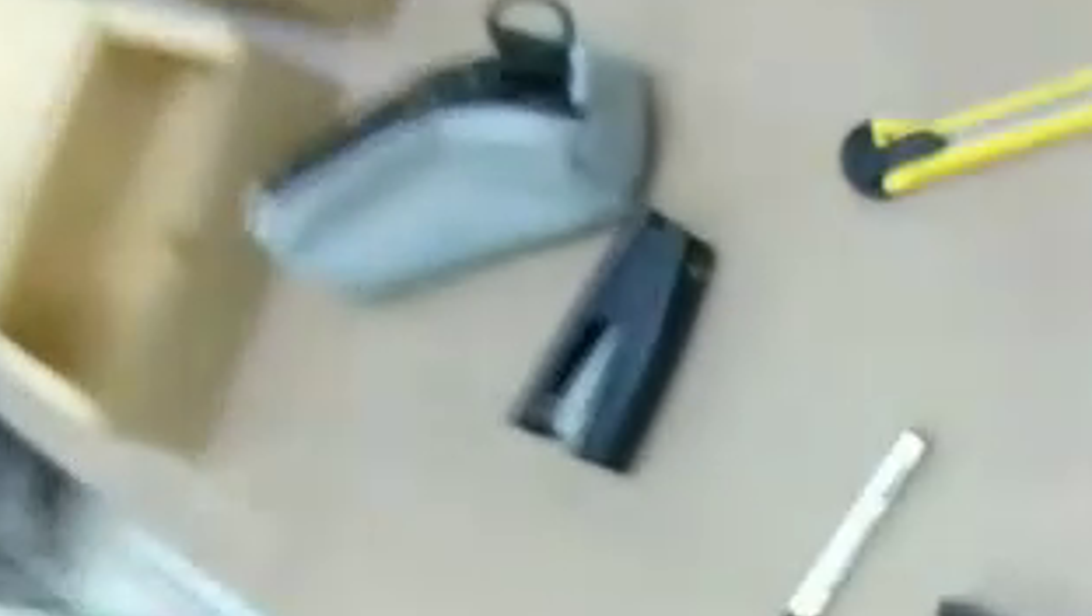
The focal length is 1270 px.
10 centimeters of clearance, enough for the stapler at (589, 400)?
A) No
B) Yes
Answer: B)
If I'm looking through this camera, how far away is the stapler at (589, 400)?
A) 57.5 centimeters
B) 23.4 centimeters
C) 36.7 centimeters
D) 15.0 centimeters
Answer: A)
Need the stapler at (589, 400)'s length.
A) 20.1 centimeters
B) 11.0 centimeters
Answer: B)
